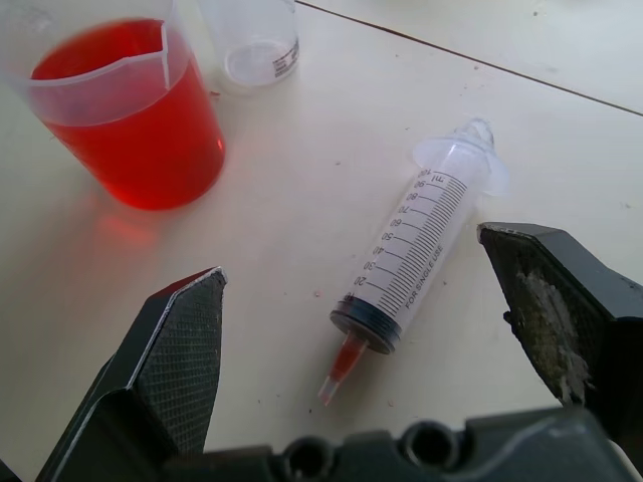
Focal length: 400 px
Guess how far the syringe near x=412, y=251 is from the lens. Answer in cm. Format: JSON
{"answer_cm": 18.5}
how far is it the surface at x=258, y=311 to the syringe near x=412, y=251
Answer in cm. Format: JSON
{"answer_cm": 8.1}
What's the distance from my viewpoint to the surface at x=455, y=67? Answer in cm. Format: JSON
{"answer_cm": 29.2}
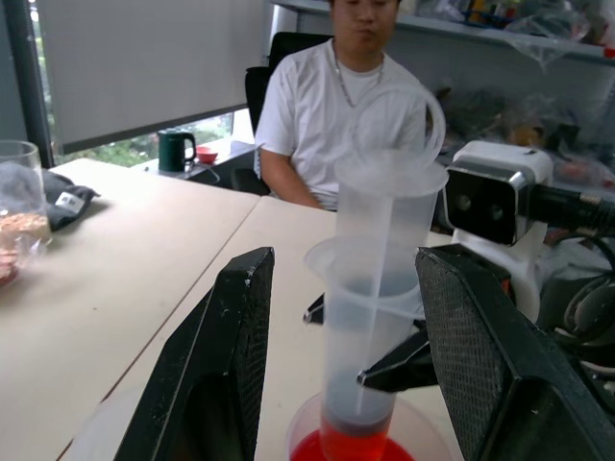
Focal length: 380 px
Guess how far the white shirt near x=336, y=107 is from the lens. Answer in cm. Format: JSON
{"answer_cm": 95.3}
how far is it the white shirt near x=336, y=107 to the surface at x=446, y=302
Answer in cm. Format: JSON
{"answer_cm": 93.4}
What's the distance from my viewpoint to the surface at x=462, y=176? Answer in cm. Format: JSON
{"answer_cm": 17.7}
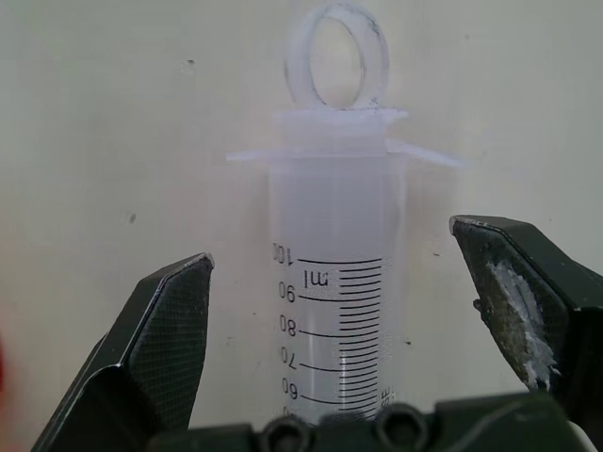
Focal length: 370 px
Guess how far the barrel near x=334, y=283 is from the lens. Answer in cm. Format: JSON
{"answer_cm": 10.4}
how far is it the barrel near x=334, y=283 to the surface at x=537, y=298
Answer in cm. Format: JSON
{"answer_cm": 4.9}
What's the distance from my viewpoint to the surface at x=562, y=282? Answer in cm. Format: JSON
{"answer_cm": 6.3}
